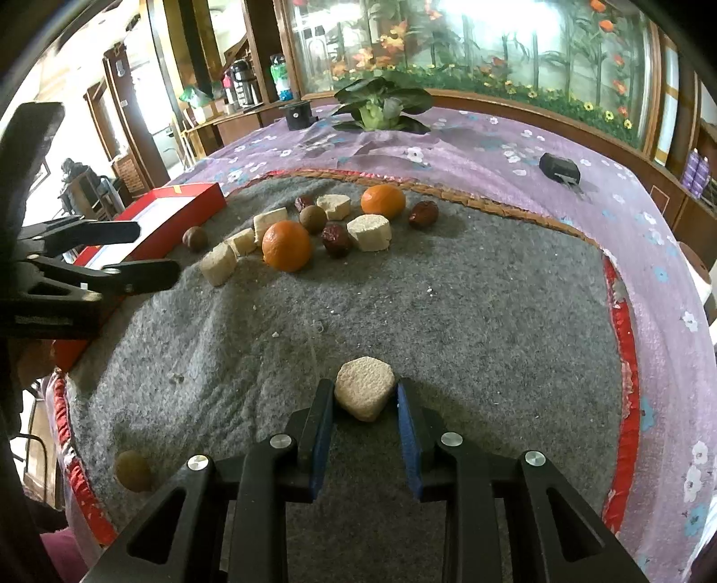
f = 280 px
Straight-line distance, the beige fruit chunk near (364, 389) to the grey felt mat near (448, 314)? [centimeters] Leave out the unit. 6.8
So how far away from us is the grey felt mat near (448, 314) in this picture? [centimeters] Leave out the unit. 15.1
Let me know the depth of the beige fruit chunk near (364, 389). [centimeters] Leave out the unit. 11.6
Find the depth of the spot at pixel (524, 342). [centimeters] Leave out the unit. 13.3
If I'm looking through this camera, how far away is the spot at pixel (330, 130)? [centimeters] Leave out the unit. 43.9
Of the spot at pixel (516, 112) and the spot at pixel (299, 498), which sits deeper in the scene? spot at pixel (516, 112)
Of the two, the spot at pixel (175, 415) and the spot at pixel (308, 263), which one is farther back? spot at pixel (308, 263)
